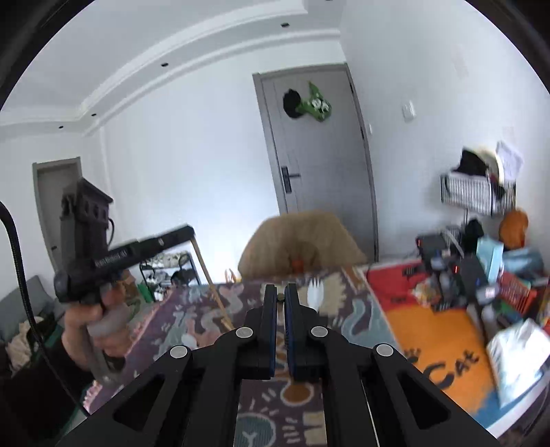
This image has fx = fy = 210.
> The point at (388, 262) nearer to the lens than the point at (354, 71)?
yes
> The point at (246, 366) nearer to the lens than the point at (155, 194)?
yes
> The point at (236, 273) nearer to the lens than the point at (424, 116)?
no
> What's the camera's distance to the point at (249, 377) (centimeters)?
6.7 cm
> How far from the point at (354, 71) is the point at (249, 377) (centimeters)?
204.8 cm
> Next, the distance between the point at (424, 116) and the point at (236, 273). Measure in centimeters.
204.7 cm
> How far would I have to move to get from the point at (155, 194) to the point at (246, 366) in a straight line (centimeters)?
231.2 cm
